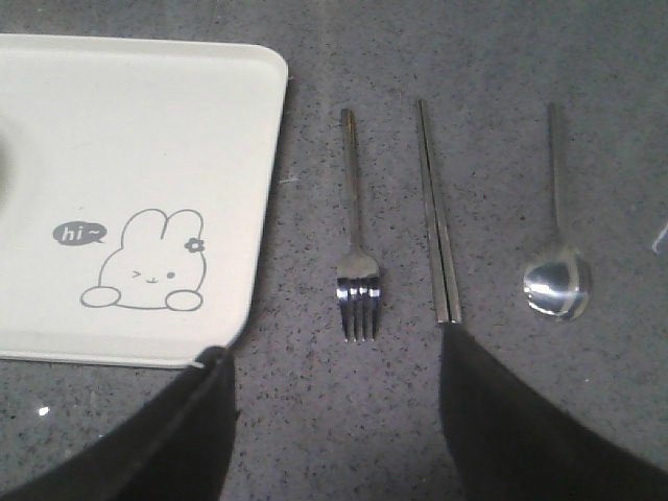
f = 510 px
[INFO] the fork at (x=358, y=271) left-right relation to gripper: Right
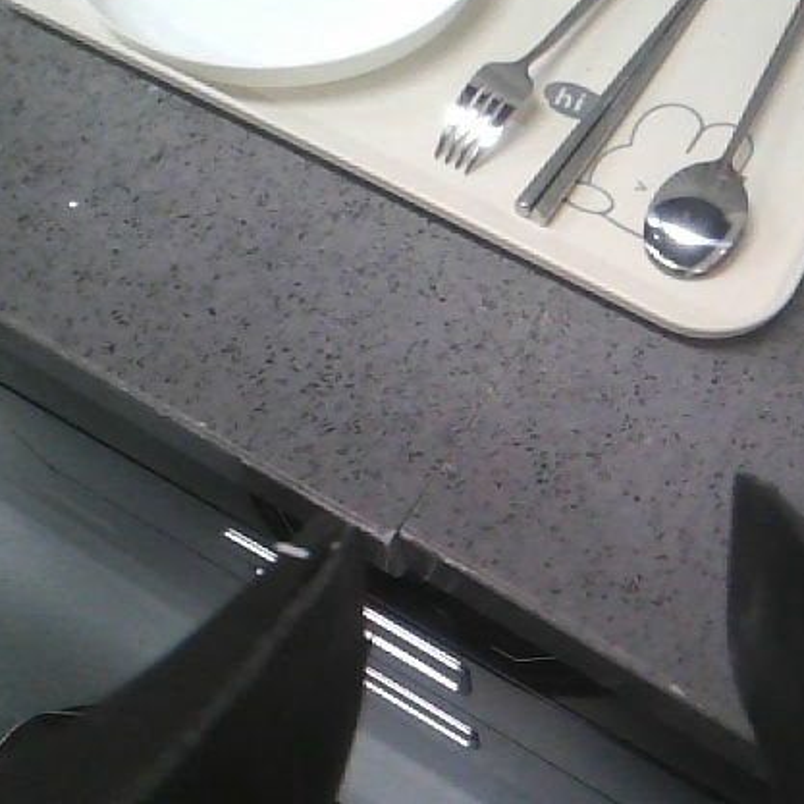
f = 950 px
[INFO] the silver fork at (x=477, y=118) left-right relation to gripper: Left
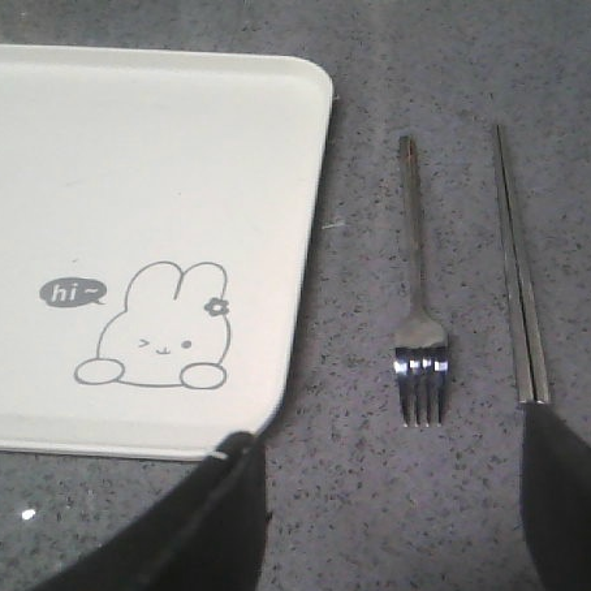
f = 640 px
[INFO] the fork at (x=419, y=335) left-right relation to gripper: Right
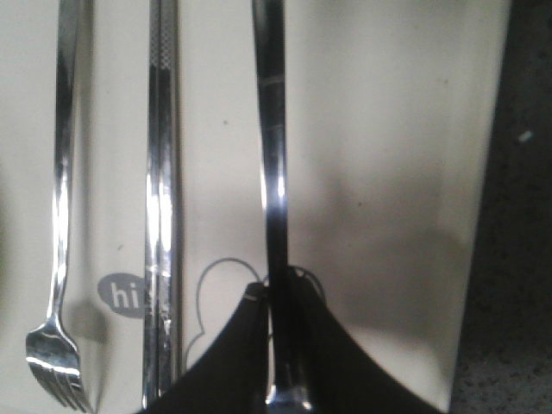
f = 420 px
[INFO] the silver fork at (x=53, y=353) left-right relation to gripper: Left
